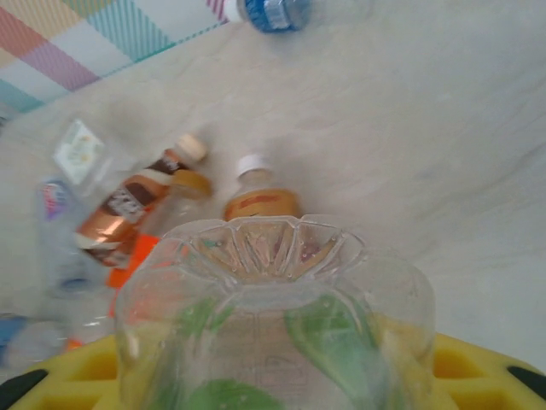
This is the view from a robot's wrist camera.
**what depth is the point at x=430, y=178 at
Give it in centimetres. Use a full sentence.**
In camera coordinates, the point at x=430, y=178 has a depth of 25.8 centimetres.

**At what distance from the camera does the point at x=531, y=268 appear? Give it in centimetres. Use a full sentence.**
The point at x=531, y=268 has a depth from the camera of 21.2 centimetres.

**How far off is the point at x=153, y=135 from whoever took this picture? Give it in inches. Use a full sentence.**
The distance from the camera to the point at x=153, y=135 is 17.3 inches.

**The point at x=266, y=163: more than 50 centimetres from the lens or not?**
no

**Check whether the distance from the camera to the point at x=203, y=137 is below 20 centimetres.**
no

